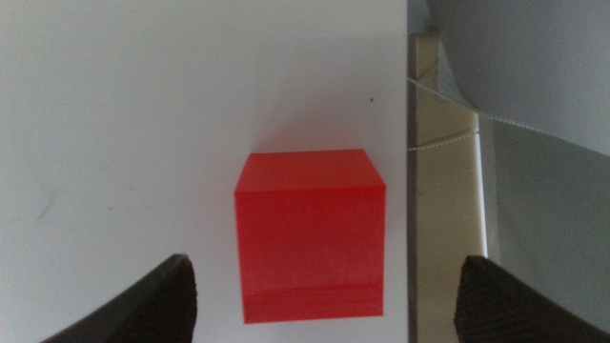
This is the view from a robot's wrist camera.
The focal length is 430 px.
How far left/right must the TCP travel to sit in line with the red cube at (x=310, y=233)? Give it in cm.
Left by 0.5cm.
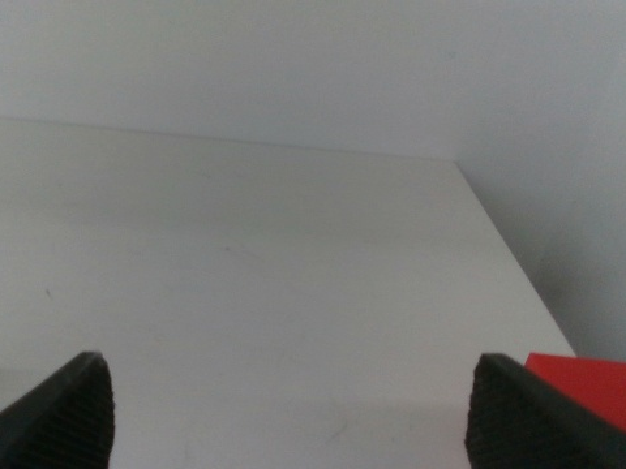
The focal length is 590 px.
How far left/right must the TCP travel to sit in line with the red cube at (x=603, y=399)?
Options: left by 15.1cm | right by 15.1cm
right by 15.1cm
